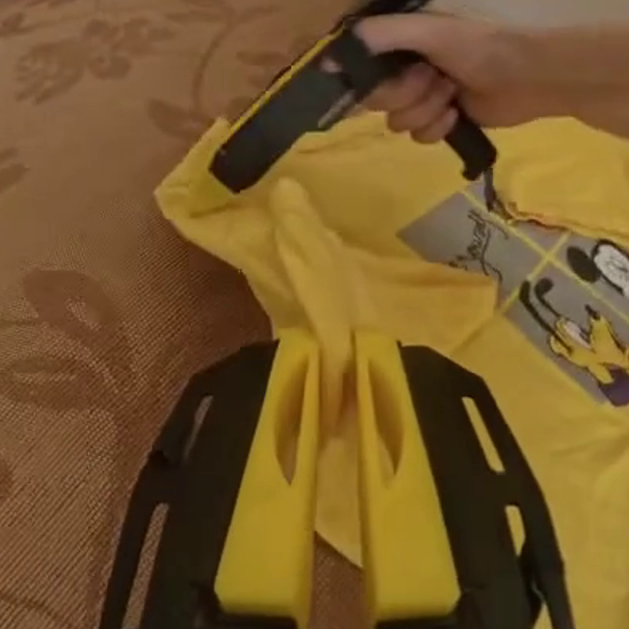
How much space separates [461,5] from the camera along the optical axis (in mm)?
581

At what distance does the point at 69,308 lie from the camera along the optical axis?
258 millimetres

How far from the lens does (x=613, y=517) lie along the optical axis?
212mm

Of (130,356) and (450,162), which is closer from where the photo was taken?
(130,356)

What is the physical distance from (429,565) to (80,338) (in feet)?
0.800

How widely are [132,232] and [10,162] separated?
6.23 inches

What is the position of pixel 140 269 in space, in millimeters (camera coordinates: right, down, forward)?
(-112, -29, 279)

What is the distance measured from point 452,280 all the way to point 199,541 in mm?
253

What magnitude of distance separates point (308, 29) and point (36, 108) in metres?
0.331

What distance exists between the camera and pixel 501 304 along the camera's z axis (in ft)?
0.944

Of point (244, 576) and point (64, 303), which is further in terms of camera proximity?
point (64, 303)

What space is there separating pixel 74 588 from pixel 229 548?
6.94 inches

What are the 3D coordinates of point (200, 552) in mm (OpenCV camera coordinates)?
(-19, 39, 66)

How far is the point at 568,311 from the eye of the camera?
29.2 centimetres

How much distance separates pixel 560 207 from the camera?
1.152ft

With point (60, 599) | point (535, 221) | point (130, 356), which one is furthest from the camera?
point (535, 221)

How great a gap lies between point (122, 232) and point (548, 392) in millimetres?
299

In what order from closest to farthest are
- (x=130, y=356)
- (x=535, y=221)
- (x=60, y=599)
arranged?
1. (x=60, y=599)
2. (x=130, y=356)
3. (x=535, y=221)

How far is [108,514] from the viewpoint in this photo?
0.199 metres

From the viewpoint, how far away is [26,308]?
25.5cm

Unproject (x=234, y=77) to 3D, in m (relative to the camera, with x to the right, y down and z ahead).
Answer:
(-0.083, -0.238, 0.418)

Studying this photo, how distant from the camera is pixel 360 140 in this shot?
0.375m

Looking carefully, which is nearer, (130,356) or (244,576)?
(244,576)
